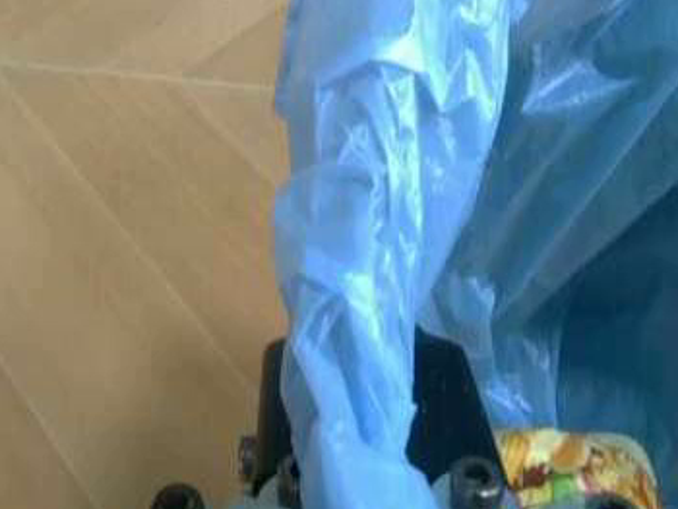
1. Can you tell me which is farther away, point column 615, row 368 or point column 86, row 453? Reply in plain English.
Between point column 86, row 453 and point column 615, row 368, the one that lies farther from the camera is point column 86, row 453.
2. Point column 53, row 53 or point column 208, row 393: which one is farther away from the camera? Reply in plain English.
Between point column 53, row 53 and point column 208, row 393, the greater distance from the camera belongs to point column 53, row 53.
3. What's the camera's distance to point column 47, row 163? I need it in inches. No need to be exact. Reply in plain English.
The range from the camera to point column 47, row 163 is 24 inches.
